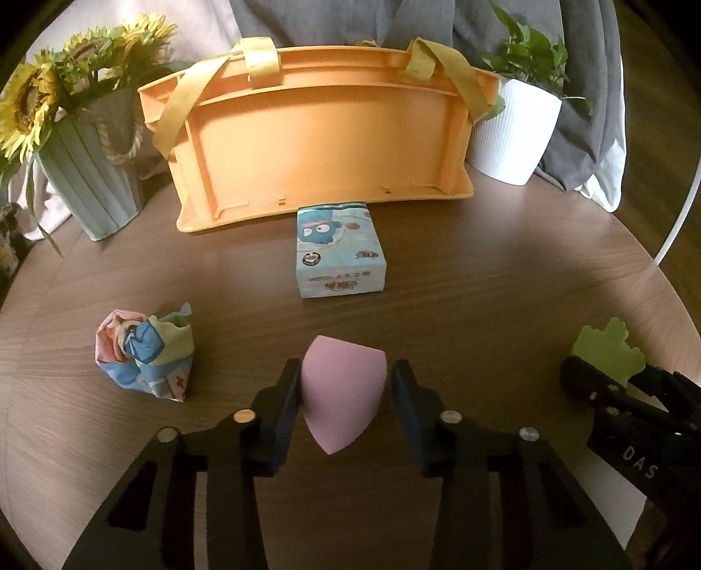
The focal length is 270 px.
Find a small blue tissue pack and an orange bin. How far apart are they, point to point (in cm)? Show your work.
Small blue tissue pack: at (339, 252), depth: about 15.2 cm
Orange bin: at (339, 125), depth: about 17.0 cm
Difference across the image: about 10.1 cm
Depth difference = 17.0 - 15.2 = 1.8 cm
Distance = sqrt(difference across the image^2 + depth difference^2) = sqrt(10.1^2 + 1.8^2) = 10.3 cm
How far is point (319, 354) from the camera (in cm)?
10.8
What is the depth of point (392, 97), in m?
0.156
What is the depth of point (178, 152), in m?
0.150
